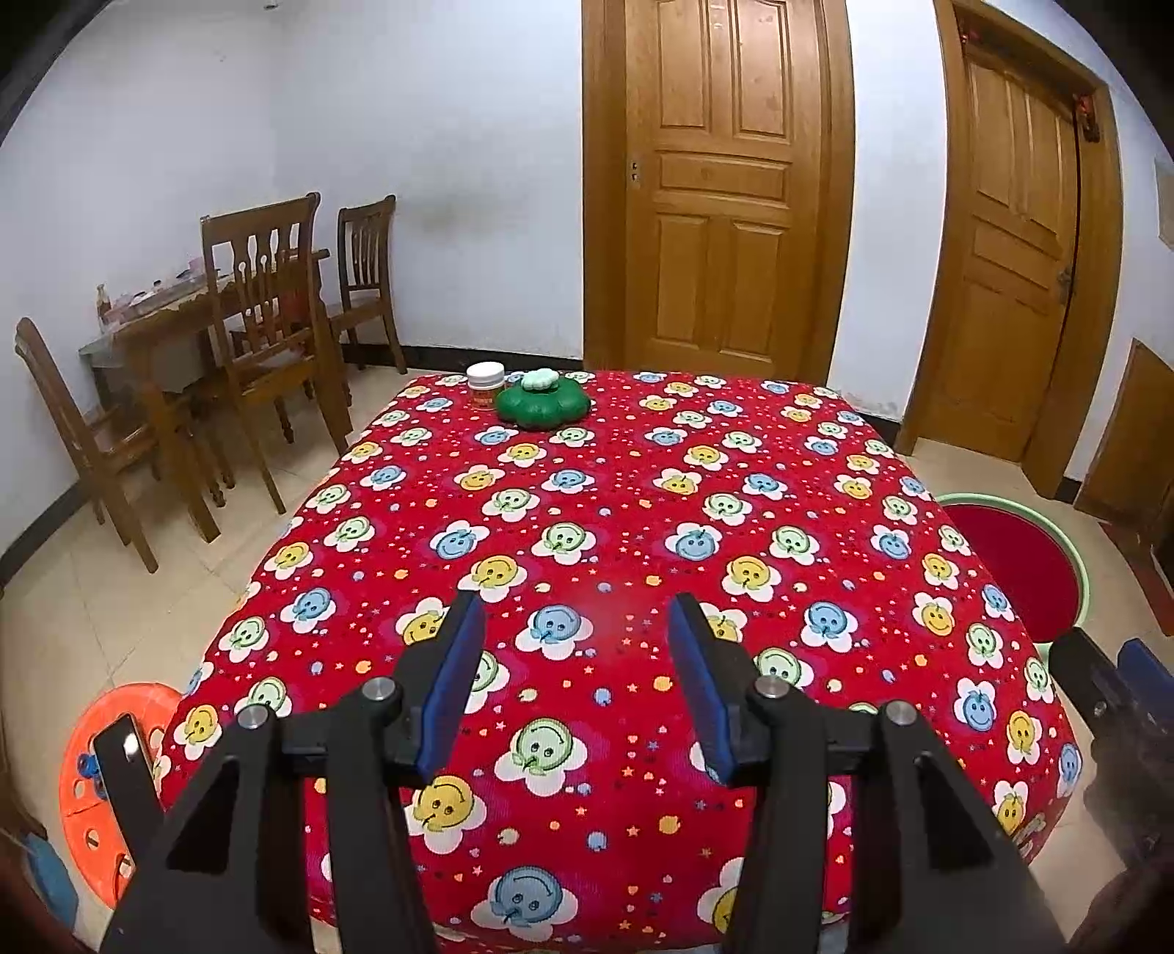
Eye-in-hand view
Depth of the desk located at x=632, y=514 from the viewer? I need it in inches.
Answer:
Looks like 12.6 inches.
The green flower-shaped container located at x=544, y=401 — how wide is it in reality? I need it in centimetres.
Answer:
It's about 9.0 centimetres across.
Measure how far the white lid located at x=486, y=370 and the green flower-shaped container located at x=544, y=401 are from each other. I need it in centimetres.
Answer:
7.8 centimetres
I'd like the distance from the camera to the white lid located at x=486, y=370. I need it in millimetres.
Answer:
Close to 458 millimetres.
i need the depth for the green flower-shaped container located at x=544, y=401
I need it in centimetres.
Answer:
The camera is 43.5 centimetres from the green flower-shaped container located at x=544, y=401.
